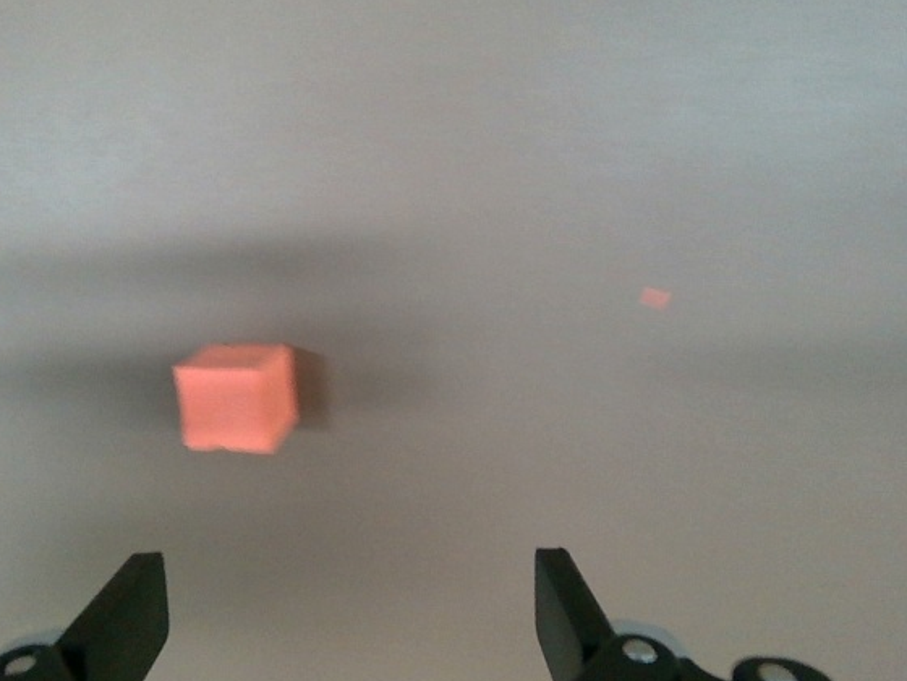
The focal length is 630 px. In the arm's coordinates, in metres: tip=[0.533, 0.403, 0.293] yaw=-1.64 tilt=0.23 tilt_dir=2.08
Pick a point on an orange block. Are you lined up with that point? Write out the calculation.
Orange block: pixel (235, 388)
Going straight down, the gripper lands at: (454, 315)
Gap right in the picture ≈ -0.130 m
Gap up in the picture ≈ -0.034 m
Picture right, in the arm's axes = (cos(yaw), sin(yaw)) = (cos(-1.64), sin(-1.64)) = (-0.069, -0.998)
Picture up, in the arm's axes = (-sin(yaw), cos(yaw)) = (0.998, -0.069)
Move = gap right × picture right + gap up × picture up = -0.130 × (-0.069, -0.998) + (-0.034) × (0.998, -0.069) = (-0.025, 0.132) m
Target = tip + move = (0.533, 0.403) + (-0.025, 0.132) = (0.508, 0.535) m
Length of the move = √((-0.025)² + 0.132²) = 0.134 m
Lined up (within 0.02 m)? 0.134 ≥ 0.02, so no
